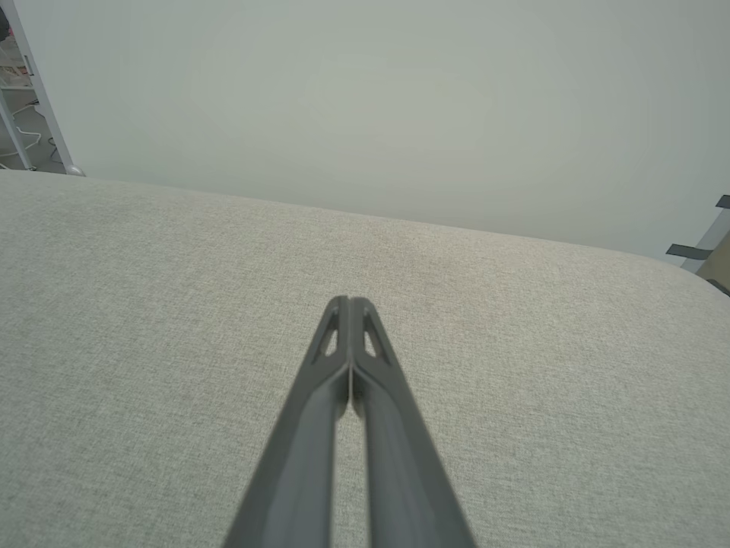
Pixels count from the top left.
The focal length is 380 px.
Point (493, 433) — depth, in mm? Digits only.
236

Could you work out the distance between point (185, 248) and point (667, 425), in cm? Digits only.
40.4

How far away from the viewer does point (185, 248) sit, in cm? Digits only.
34.5

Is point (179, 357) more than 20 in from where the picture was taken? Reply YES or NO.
NO

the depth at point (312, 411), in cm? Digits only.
7.2

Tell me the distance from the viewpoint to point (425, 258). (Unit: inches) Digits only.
15.2

